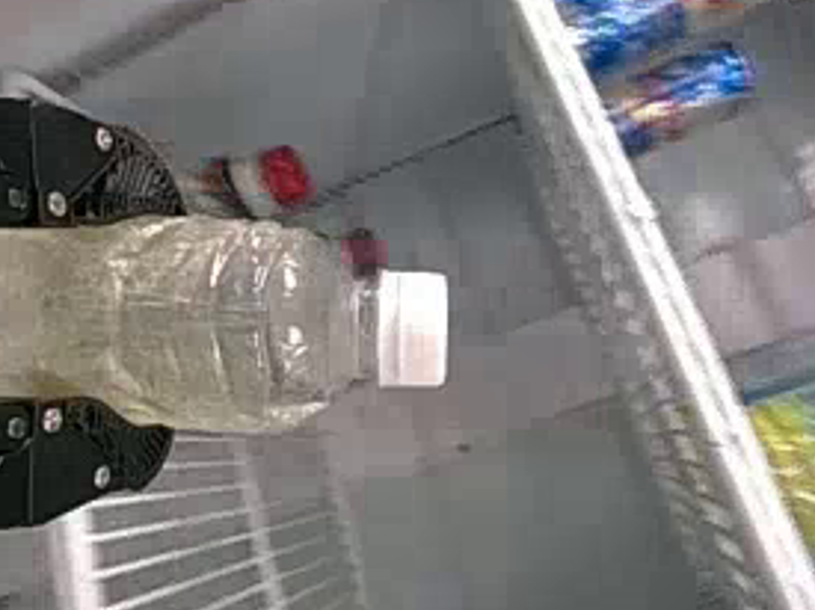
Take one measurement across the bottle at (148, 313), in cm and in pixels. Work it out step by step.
True size ≈ 4.8 cm
Edge pixels: (148, 217), (148, 421)
Apparent size = 421 − 217 = 204 px
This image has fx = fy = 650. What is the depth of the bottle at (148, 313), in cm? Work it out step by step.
Depth = focal length × true size ÷ apparent size = 650 × 4.8 ÷ 204 = 15.3 cm
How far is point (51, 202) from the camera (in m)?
0.137
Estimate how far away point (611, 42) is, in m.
0.303
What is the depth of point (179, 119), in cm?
48.3
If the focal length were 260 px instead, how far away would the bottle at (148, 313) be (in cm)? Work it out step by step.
Depth = focal length × true size ÷ apparent size = 260 × 4.8 ÷ 204 = 6.1 cm
